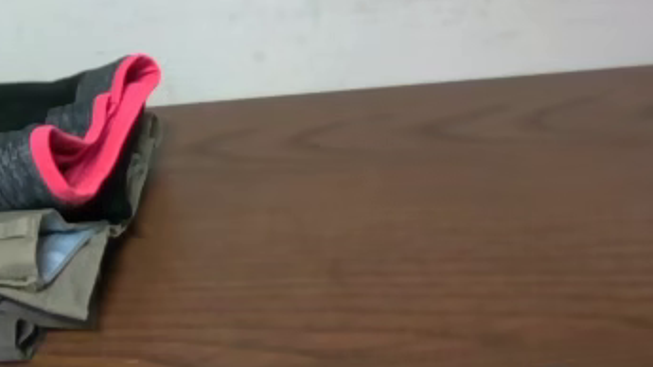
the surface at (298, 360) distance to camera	32 cm
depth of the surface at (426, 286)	38 cm
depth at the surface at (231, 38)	59 cm
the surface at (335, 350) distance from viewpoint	33 cm
